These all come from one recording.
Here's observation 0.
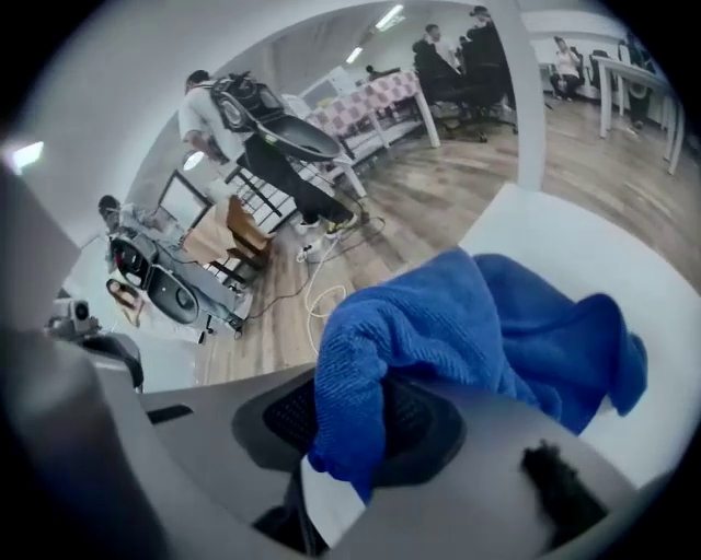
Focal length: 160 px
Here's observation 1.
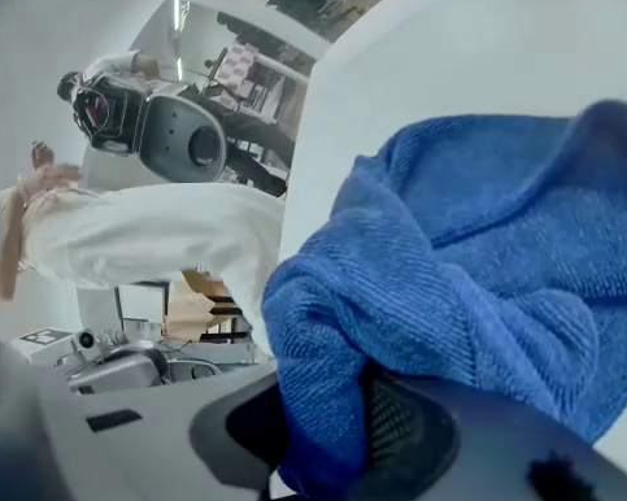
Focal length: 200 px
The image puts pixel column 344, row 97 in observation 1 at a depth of 17.4 centimetres.
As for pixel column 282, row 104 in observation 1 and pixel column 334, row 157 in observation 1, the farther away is pixel column 282, row 104 in observation 1.
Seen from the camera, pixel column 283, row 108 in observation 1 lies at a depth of 211.5 centimetres.
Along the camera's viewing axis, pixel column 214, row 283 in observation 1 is 214.4 centimetres out.
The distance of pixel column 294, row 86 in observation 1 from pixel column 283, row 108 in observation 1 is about 29.1 centimetres.
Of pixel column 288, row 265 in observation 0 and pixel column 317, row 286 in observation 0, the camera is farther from pixel column 288, row 265 in observation 0.
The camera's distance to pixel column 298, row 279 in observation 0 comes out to 111.5 centimetres.
